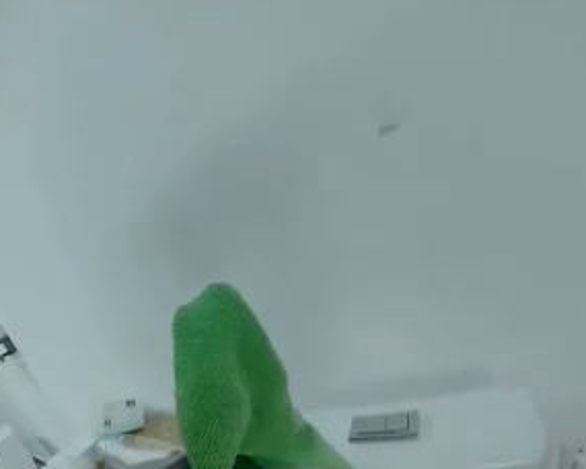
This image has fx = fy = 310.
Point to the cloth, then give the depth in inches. 221,410, 3.4 inches
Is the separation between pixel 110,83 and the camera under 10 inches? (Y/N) N
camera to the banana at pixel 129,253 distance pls This image doesn't seem to have a banana in it.
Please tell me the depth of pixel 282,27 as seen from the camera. I'd estimate 16.9 inches.
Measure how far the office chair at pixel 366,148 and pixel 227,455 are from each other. I can't tell, because I don't see any office chair.
